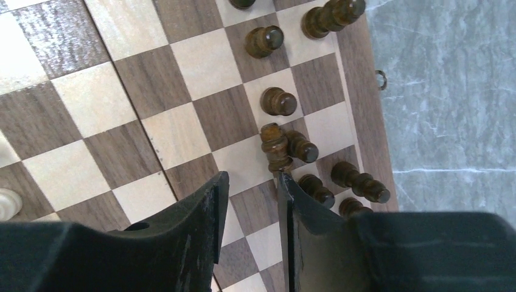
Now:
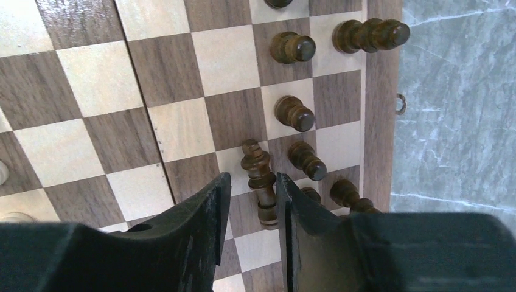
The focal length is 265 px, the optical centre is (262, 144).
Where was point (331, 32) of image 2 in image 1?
[299, 22]
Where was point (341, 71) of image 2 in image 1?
[316, 57]
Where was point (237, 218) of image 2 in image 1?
[244, 215]
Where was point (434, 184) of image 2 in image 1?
[436, 155]
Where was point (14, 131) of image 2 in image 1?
[22, 161]
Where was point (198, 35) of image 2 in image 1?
[177, 45]
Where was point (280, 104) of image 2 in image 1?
[264, 96]
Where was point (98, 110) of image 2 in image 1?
[96, 129]
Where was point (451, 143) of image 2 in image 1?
[443, 112]
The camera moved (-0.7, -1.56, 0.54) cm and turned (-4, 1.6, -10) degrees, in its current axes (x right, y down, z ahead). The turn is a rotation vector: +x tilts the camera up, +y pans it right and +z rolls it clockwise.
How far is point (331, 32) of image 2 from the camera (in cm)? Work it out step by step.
Same point in image 1: (299, 22)
Lens distortion: small
With the camera's turn undone = (299, 22) rotated by (4, -1.6, 10) degrees = (316, 8)
Shift in y = 8 - 32 = -24 px
Pixels from centre = 8 - 144 = -136 px
Depth = (focal length · move down - pixels from centre · move ahead) / shift = (265 · (-1.56) - (-136) · 0.54) / (-24) = (-413.4 - (-73.44)) / (-24) = -339.96 / (-24) = 14.2 cm
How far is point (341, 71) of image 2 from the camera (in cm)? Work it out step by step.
Same point in image 1: (316, 57)
Lens distortion: small
With the camera's turn undone = (316, 57) rotated by (4, -1.6, 10) degrees = (326, 47)
Shift in y = 47 - 71 = -24 px
Pixels from centre = 47 - 144 = -97 px
Depth = (focal length · move down - pixels from centre · move ahead) / shift = (265 · (-1.56) - (-97) · 0.54) / (-24) = (-413.4 - (-52.38)) / (-24) = -361.02 / (-24) = 15.0 cm
